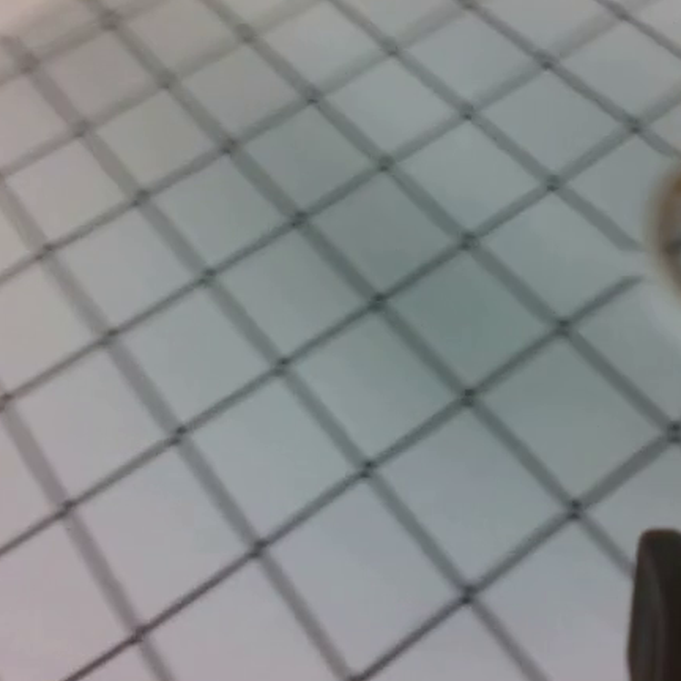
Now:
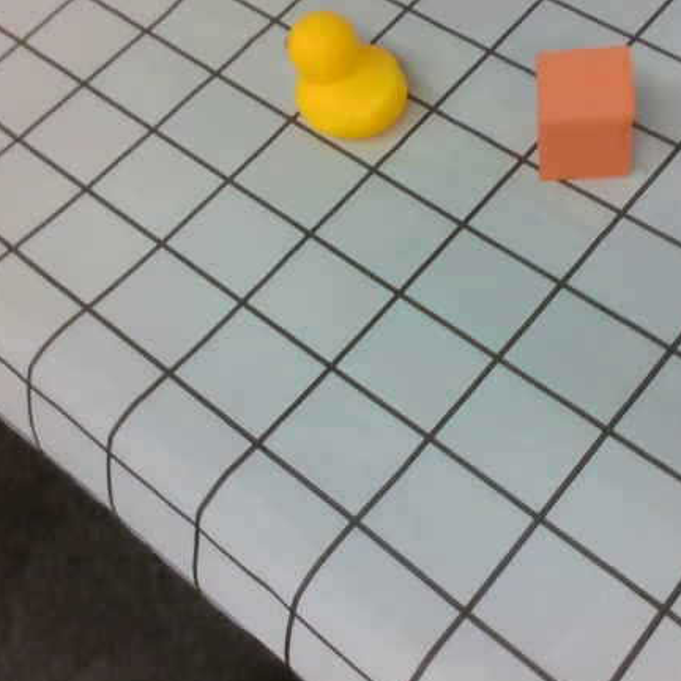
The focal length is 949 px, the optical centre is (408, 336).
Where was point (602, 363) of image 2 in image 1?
out of view
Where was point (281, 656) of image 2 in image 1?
out of view
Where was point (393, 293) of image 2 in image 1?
out of view
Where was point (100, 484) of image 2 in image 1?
out of view
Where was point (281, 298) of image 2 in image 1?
out of view
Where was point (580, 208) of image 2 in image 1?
out of view
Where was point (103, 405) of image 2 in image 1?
out of view
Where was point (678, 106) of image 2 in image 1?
out of view
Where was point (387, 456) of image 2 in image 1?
out of view
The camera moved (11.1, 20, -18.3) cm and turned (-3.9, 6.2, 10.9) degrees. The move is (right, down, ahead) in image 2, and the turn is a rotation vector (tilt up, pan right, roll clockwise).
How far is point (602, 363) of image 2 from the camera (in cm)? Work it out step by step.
Match in image 1: out of view, so can't triangulate
Depth ~ 34.6 cm
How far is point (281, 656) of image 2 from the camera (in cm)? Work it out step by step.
Match in image 1: out of view, so can't triangulate
Depth ~ 33.7 cm
